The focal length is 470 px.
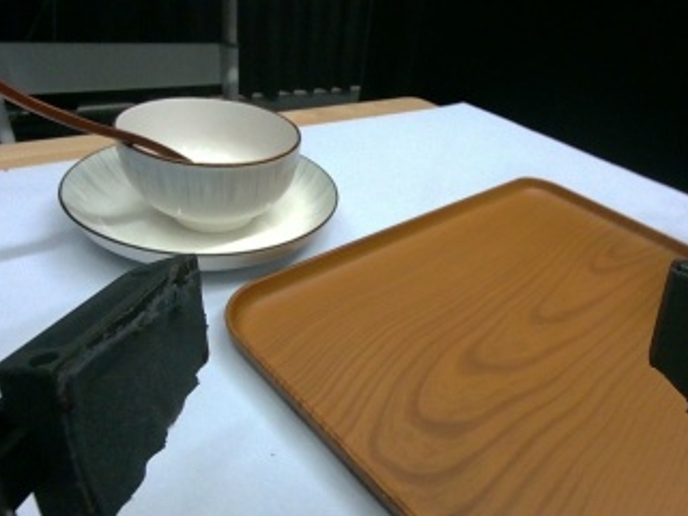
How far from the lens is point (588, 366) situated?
26.6 cm

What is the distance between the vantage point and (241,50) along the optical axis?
7.429 feet

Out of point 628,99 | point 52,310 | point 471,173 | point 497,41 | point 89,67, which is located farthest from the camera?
point 89,67

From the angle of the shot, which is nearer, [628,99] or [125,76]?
[628,99]

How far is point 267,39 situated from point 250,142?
220.0cm

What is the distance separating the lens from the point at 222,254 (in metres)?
0.273

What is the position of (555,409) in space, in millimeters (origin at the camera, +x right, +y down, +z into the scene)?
(112, 80, 237)

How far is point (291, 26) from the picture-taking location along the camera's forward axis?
2339mm

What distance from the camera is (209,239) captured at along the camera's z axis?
0.318 m

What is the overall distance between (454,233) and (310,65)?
2379mm

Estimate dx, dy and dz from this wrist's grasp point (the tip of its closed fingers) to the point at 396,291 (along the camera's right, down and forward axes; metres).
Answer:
(0.016, 0.014, 0.194)

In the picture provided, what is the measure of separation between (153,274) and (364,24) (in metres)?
2.814

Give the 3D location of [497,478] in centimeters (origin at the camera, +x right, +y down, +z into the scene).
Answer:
(6.9, 9.9, 20.2)

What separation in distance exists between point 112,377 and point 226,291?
22.4cm

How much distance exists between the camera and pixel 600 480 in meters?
0.206

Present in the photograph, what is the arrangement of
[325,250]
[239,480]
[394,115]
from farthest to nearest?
[394,115]
[325,250]
[239,480]

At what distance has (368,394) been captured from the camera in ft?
0.764

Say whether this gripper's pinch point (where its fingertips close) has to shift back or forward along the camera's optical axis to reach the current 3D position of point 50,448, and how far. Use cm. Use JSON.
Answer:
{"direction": "back", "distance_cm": 5.2}

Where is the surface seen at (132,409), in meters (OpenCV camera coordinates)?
(-0.031, 0.022, 0.071)

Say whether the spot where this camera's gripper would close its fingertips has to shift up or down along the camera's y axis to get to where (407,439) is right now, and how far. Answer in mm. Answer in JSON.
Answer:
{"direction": "down", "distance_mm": 77}

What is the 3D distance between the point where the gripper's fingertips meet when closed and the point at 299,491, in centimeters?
12.4

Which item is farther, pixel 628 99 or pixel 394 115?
pixel 628 99

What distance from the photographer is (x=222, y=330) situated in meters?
0.262

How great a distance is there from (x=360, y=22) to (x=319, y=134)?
2336mm

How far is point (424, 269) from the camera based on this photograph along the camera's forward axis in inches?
13.00

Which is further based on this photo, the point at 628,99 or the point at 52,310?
the point at 628,99
